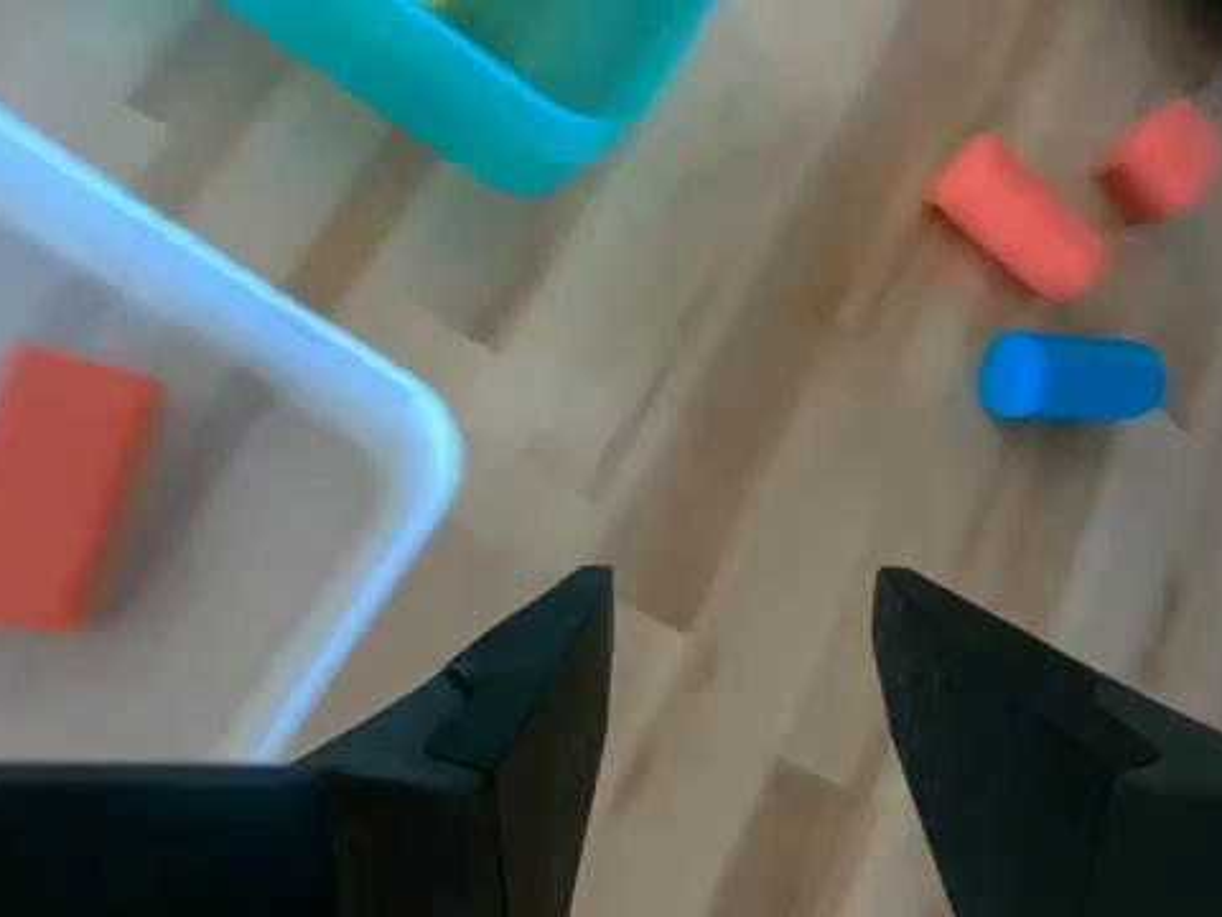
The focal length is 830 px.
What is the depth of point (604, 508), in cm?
24.5
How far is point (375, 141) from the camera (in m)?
0.230
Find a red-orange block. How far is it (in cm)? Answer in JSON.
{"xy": [70, 416], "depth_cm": 18.2}
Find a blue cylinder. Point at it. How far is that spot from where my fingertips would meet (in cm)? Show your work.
Where the fingertips would meet: pixel (759, 610), depth ≈ 11.0 cm
Blue cylinder: pixel (1060, 378), depth ≈ 28.2 cm
Forward = object depth - fingertip depth = 28.2 - 11.0 = 17.2 cm
Right of the fingertips ≈ 11.9 cm
Down from the fingertips ≈ -4.9 cm
Straight-line distance = √(forward² + right² + down²) = √(17.2² + 11.9² + (-4.9)²) = 21.5 cm
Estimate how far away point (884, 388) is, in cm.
28.6
